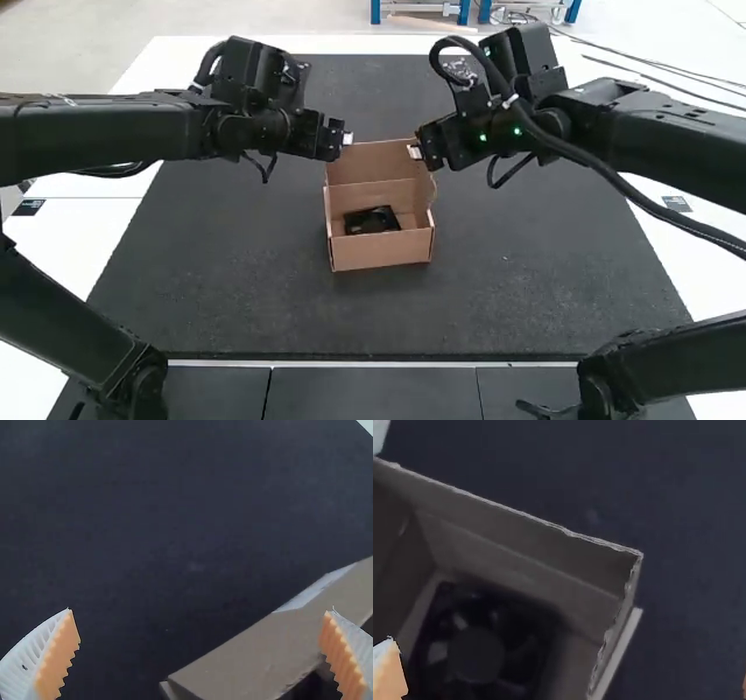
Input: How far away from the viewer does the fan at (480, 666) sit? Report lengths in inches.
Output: roughly 12.7 in
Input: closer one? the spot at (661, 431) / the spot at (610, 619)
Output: the spot at (610, 619)
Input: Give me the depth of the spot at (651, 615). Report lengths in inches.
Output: roughly 15.1 in
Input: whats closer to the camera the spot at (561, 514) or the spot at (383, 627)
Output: the spot at (383, 627)
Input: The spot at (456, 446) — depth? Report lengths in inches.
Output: roughly 18.7 in
